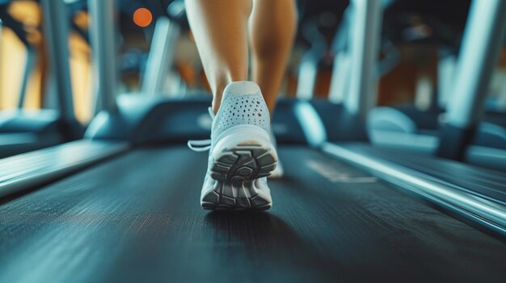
Width-wise, the shoe sole near (241, 175) comes in at 8 cm.
